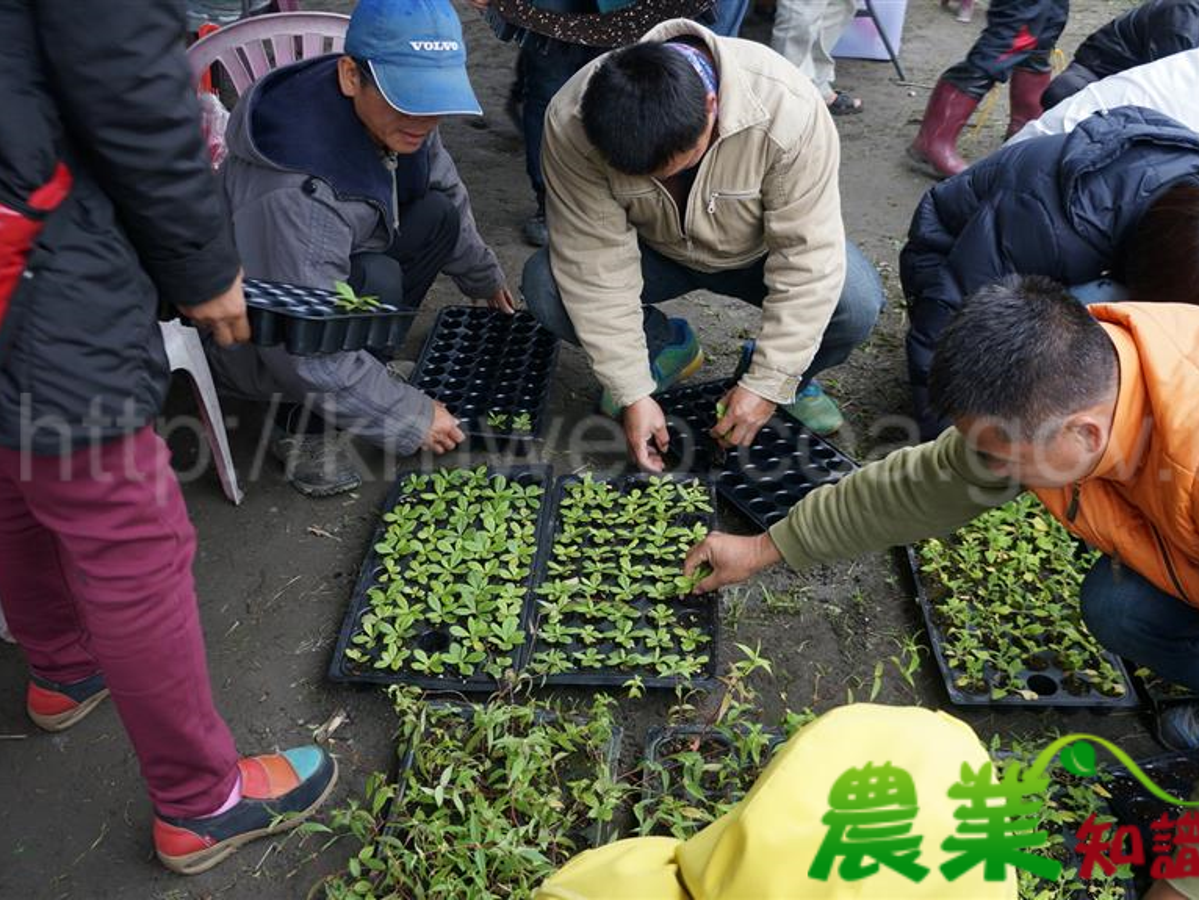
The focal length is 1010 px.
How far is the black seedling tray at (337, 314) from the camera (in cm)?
180.5
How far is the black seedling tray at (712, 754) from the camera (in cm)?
203.1
